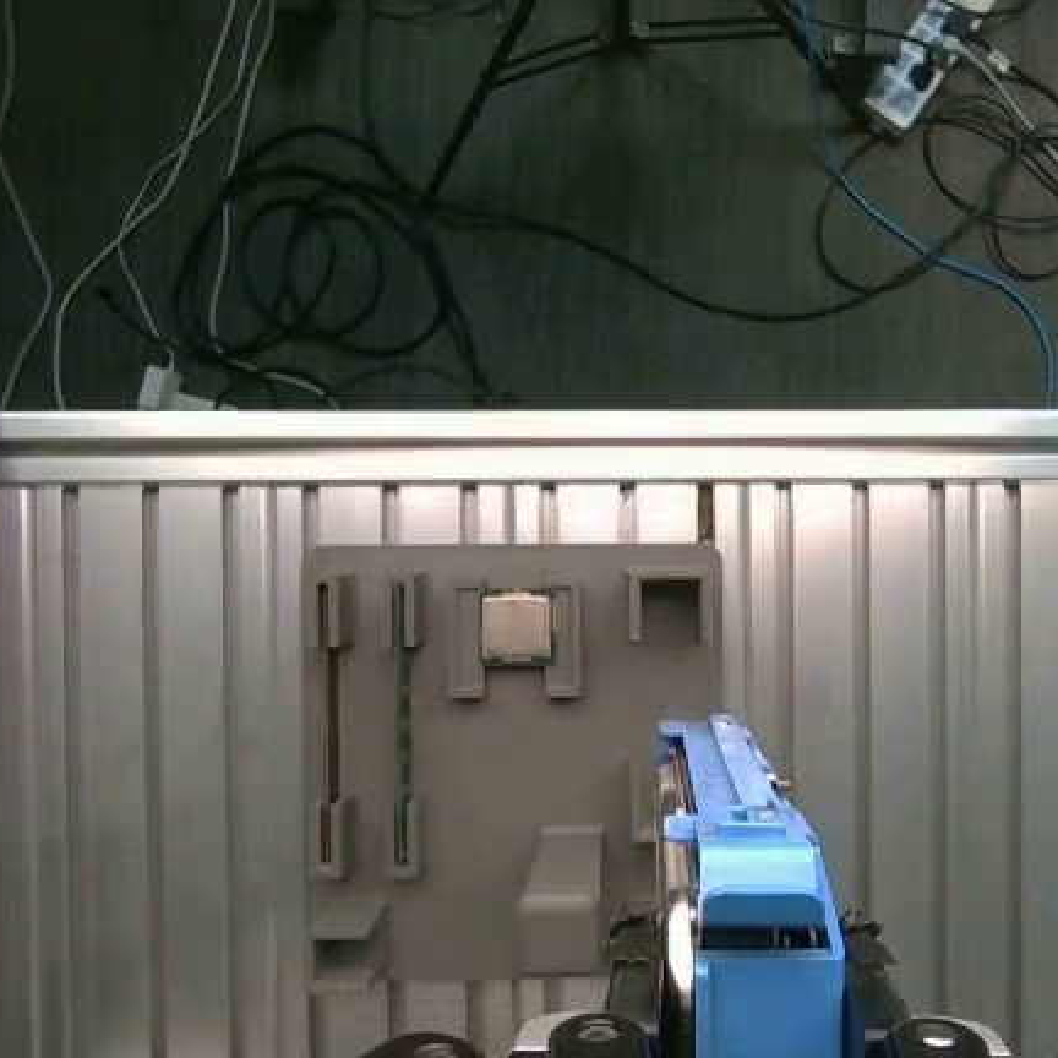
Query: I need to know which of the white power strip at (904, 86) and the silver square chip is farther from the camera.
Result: That's the white power strip.
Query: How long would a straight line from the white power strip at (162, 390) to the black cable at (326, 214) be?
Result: About 323 mm, straight-line.
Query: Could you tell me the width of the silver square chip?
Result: I'd put it at 33 mm.
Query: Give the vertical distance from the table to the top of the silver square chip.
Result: It reaches 21 mm.
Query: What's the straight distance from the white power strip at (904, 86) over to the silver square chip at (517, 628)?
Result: ~1174 mm
